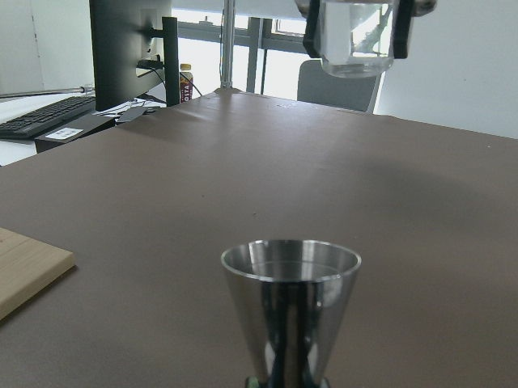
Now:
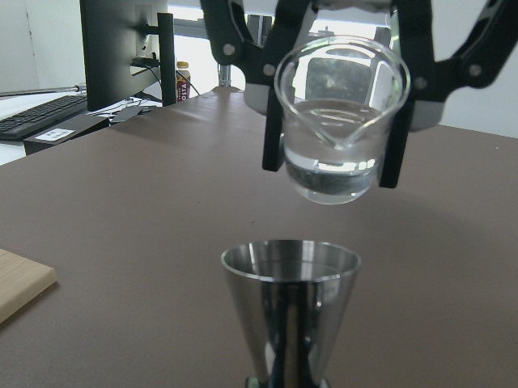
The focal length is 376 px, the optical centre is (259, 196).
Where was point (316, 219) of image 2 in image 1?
[314, 211]
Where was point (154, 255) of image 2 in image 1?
[164, 243]
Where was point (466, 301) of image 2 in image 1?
[452, 285]
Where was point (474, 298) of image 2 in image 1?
[460, 282]
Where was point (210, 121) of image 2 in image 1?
[212, 121]
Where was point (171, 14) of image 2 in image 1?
[175, 18]
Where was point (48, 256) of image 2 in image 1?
[66, 243]
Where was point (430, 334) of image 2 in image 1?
[418, 312]
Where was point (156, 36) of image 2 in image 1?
[161, 39]
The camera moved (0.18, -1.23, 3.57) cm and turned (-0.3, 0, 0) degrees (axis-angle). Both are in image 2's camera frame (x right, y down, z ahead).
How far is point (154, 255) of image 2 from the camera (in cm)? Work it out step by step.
Match in image 1: (164, 243)
Lens distortion: small
With the camera's turn undone = (164, 243) rotated by (0.3, 0, 0) degrees = (164, 241)
Shift in y = 241 − 255 = -14 px
Pixels from centre = 241 − 196 = 45 px
Depth = (focal length × move down − pixels from centre × move ahead) ÷ shift = (376 × (-1.23) − 45 × 3.57) ÷ (-14) = (-462.48 − 160.65) ÷ (-14) = -623.13 ÷ (-14) = 44.5 cm
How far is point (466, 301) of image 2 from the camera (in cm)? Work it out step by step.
Match in image 1: (452, 285)
Lens distortion: small
With the camera's turn undone = (452, 285) rotated by (0.3, 0, 0) degrees = (452, 283)
Shift in y = 283 − 301 = -18 px
Pixels from centre = 283 − 196 = 87 px
Depth = (focal length × move down − pixels from centre × move ahead) ÷ shift = (376 × (-1.23) − 87 × 3.57) ÷ (-18) = (-462.48 − 310.59) ÷ (-18) = -773.07 ÷ (-18) = 42.9 cm
